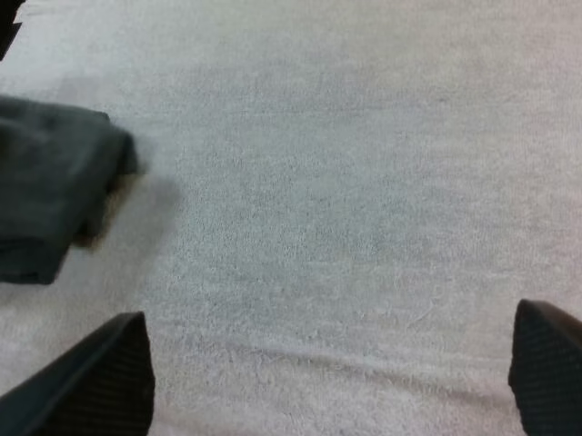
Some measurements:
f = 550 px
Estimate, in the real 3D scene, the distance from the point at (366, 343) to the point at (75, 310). 28.3 centimetres
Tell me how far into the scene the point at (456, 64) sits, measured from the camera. 53.0 centimetres
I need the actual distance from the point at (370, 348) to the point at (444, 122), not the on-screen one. 21.8 centimetres
